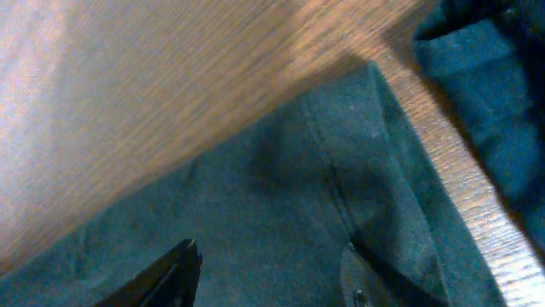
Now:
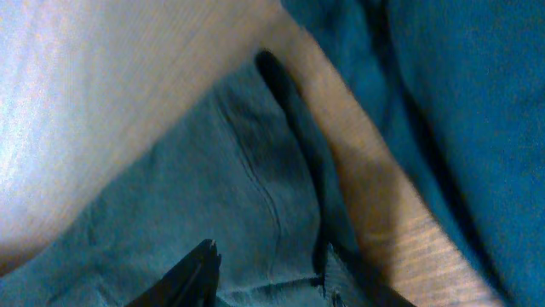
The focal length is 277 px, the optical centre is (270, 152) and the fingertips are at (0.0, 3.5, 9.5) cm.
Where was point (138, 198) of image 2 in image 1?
[158, 222]
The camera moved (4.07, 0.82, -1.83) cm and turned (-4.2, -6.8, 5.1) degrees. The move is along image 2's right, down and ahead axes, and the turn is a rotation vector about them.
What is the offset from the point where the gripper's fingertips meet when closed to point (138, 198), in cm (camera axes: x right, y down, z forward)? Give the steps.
Match in image 1: (158, 222)
Lens distortion: small
Without the rotation = (158, 222) rotated by (4.2, 6.8, -5.1) degrees = (201, 206)
Disparity in x = 201 − 138 = 63 px
Pixels from centre = 201 − 270 = -69 px
Depth = (focal length × move right − pixels from centre × move ahead) / disparity = (277 × 4.07 − (-69) × (-1.83)) / 63 = (1127.39 − 126.27) / 63 = 1001.12 / 63 = 15.9 cm
Right of the camera = (x − centre x) × depth / focal length = (138 − 270) × 15.9 / 277 = -7.6 cm
Down from the camera = (y − centre y) × depth / focal length = (198 − 152) × 15.9 / 277 = 2.6 cm
Offset = (right, down, depth) − fingertips = (-7.6, 2.6, 15.9) − (0.0, 3.5, 9.5) = (-7.6, -0.9, 6.4) cm
Between the fingers? no
